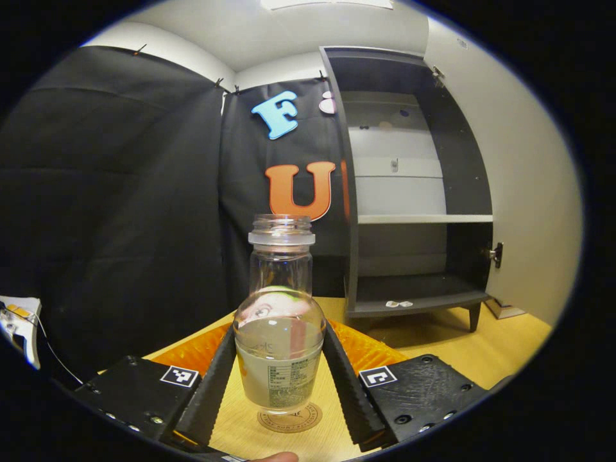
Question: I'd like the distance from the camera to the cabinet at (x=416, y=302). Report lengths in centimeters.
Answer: 37.1

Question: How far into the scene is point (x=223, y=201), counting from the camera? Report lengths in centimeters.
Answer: 88.0

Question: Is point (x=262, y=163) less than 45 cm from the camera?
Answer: No.

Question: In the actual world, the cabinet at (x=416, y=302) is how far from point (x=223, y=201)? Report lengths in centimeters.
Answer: 86.6

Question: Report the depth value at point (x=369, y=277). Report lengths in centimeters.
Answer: 60.0

